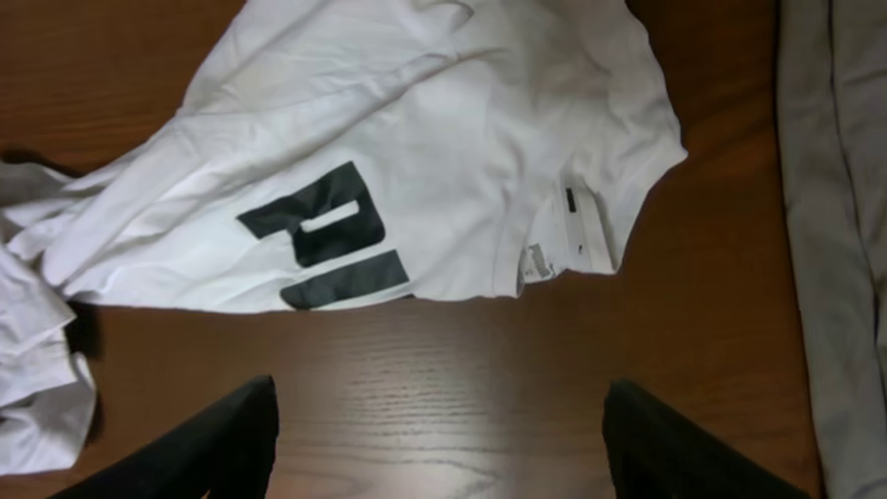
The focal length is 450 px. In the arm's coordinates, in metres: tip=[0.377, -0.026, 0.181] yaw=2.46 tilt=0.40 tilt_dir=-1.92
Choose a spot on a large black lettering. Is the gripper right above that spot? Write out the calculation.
Large black lettering: at (326, 250)
Going straight down, the gripper lands at: (480, 292)
Gap right in the picture ≈ -0.093 m
Gap up in the picture ≈ 0.024 m
Picture right, in the arm's axes = (cos(yaw), sin(yaw)) = (cos(2.46), sin(2.46)) = (-0.777, 0.630)
Picture up, in the arm's axes = (-sin(yaw), cos(yaw)) = (-0.630, -0.777)
Move = gap right * picture right + gap up * picture up = -0.093 * (-0.777, 0.630) + 0.024 * (-0.630, -0.777) = (0.057, -0.077) m
Goal = tip + move = (0.377, -0.026) + (0.057, -0.077) = (0.434, -0.103) m
Length of the move = sqrt(0.057^2 + (-0.077)^2) = 0.096 m
Lined up (within 0.02 m)? 0.096 >= 0.02, so no
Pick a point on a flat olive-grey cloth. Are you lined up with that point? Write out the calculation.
Flat olive-grey cloth: at (832, 208)
Going straight down, the gripper lands at: (480, 292)
Gap right in the picture ≈ 0.193 m
Gap up in the picture ≈ 0.051 m
Picture right, in the arm's axes = (cos(yaw), sin(yaw)) = (cos(2.46), sin(2.46)) = (-0.777, 0.630)
Picture up, in the arm's axes = (-sin(yaw), cos(yaw)) = (-0.630, -0.777)
Move = gap right * picture right + gap up * picture up = 0.193 * (-0.777, 0.630) + 0.051 * (-0.630, -0.777) = (-0.182, 0.082) m
Goal = tip + move = (0.377, -0.026) + (-0.182, 0.082) = (0.195, 0.056) m
Length of the move = sqrt((-0.182)^2 + 0.082^2) = 0.200 m
Lined up (within 0.02 m)? 0.200 >= 0.02, so no
